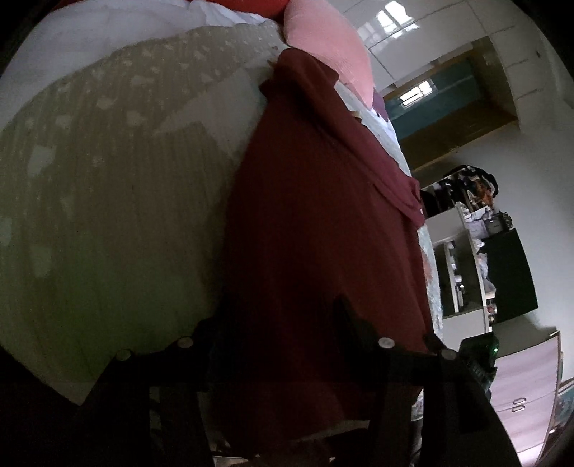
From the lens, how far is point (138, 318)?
2.98 inches

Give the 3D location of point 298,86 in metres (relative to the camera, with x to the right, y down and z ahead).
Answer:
(0.015, -0.177, 0.206)

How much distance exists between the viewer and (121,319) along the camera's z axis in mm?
70

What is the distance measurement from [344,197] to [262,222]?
0.101m

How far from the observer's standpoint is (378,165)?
0.917 ft

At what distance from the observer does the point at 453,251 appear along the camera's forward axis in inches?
57.10

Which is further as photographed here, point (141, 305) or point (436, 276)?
point (436, 276)

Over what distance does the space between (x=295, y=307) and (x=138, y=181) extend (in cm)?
10.9

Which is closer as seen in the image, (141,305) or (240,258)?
(141,305)

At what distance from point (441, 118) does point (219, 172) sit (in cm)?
377.6

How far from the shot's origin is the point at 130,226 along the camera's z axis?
0.275 ft

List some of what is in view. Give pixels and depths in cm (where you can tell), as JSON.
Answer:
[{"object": "pink pillow", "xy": [330, 46]}, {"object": "maroon garment", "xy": [315, 222], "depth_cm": 15.8}]

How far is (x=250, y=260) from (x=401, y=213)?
0.298 metres

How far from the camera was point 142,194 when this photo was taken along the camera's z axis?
0.302 feet

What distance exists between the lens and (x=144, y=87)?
0.334 feet

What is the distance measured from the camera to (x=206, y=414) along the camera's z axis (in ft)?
0.256

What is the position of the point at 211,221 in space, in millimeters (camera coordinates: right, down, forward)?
(-41, -12, 117)

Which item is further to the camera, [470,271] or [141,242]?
[470,271]
